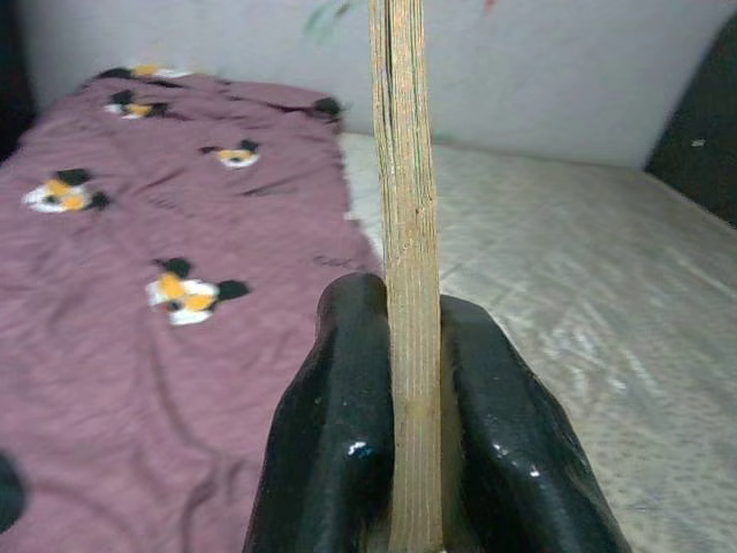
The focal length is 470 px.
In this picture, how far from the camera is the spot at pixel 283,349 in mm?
566
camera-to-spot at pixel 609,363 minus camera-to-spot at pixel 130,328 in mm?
149
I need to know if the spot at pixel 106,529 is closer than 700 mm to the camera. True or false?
true
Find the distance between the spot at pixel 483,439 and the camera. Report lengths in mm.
59
